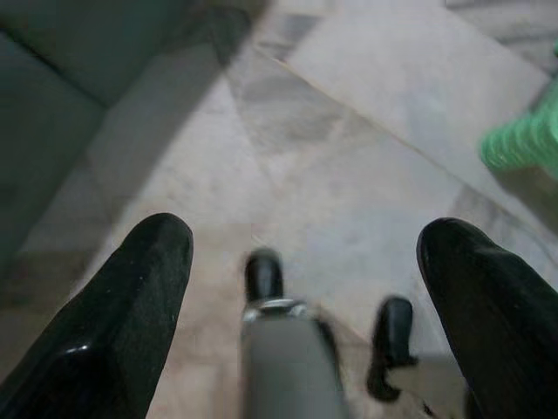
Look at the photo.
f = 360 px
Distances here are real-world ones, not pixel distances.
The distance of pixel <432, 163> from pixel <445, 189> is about 6.0 centimetres.
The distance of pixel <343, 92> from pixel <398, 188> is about 21.9 centimetres.
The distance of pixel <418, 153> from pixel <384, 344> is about 37.4 centimetres.
